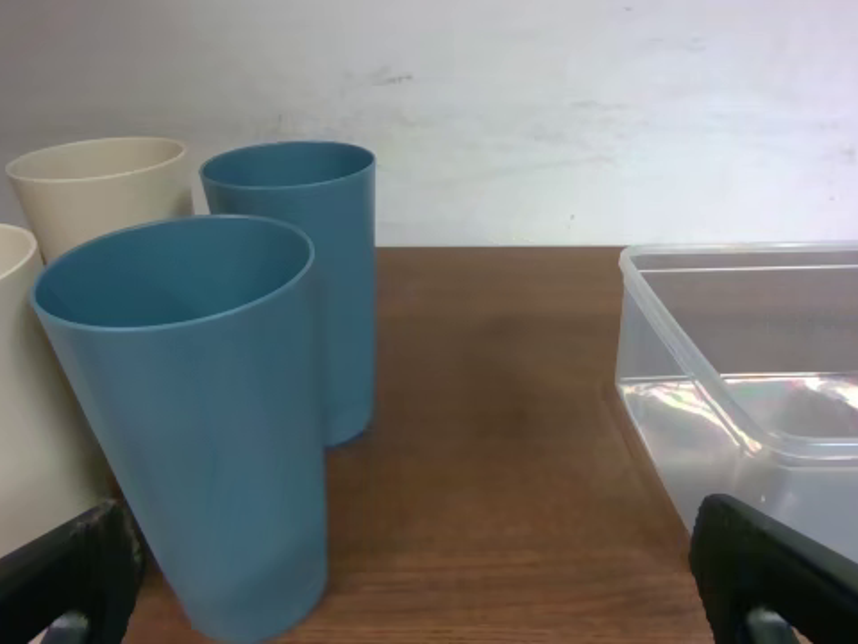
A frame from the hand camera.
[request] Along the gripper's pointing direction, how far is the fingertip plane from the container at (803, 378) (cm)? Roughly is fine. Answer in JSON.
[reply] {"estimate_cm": 28}
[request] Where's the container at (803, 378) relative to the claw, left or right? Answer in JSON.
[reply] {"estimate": "right"}
